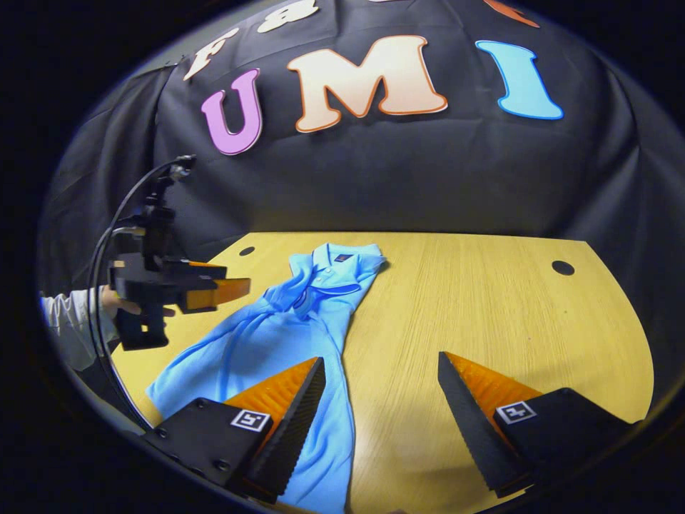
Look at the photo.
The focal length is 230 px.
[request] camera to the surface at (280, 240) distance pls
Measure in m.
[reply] 0.713
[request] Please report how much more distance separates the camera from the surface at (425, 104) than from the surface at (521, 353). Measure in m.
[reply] 0.152
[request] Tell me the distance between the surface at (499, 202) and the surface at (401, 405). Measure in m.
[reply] 0.495
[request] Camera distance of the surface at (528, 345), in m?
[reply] 0.202
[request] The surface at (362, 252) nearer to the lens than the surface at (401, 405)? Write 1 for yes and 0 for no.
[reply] 0
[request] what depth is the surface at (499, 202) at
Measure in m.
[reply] 0.416
